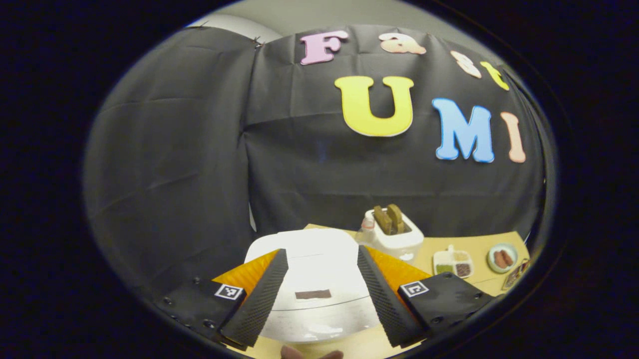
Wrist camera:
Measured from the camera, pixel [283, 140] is 0.762 m away.
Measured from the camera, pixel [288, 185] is 0.812 m away.
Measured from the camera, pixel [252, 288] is 0.069 m away.
